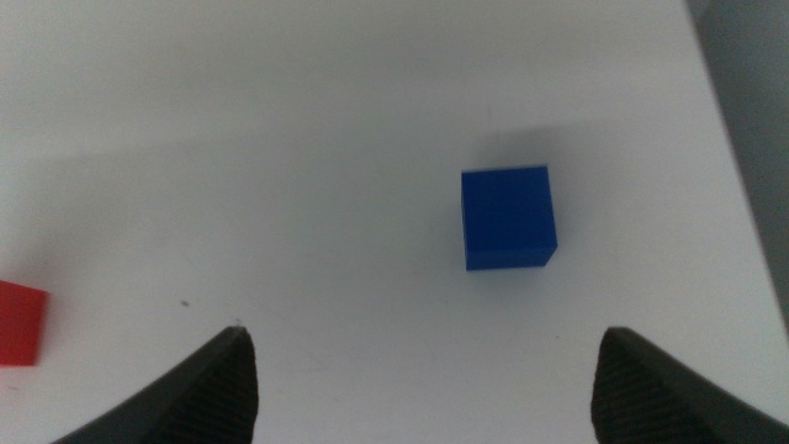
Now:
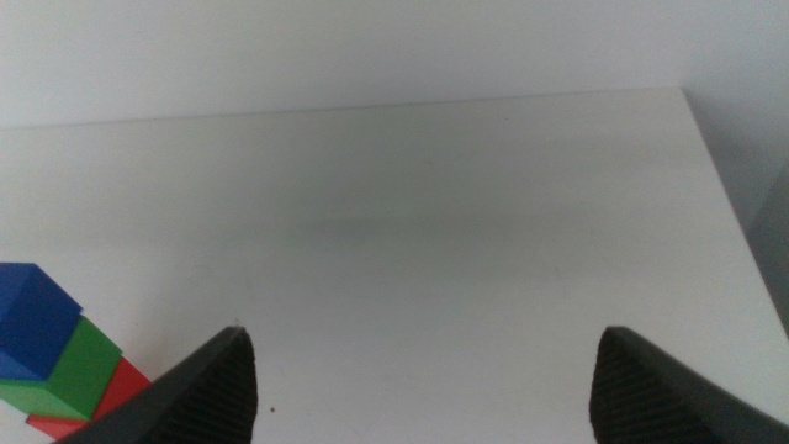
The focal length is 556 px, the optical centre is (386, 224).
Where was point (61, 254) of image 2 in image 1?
out of view
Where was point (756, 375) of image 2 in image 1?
[706, 199]
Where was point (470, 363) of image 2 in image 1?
[398, 223]
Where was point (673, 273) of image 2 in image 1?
[622, 87]
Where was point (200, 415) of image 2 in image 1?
on the gripper
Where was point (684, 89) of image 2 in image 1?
out of view
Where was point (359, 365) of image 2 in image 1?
[276, 241]
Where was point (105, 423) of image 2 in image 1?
on the gripper
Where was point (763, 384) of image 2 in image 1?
[714, 208]
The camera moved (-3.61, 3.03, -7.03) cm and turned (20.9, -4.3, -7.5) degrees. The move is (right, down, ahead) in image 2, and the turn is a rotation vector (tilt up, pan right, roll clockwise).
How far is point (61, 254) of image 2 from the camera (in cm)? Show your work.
Match in image 1: out of view, so can't triangulate
Depth ≈ 54.5 cm
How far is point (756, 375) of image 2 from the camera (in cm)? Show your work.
Match in image 1: (706, 199)
Lens distortion: small
With the camera's turn undone = (706, 199) rotated by (-20.9, 4.3, 7.5) degrees = (776, 464)
Disparity in y = 464 − 375 = 89 px
Pixels from centre = 464 − 224 = 240 px
Depth = (focal length × move down − pixels from centre × move ahead) / disparity = (556 × 3.03 − 240 × (-7.03)) / 89 = (1684.68 − (-1687.2)) / 89 = 3371.88 / 89 = 37.9 cm
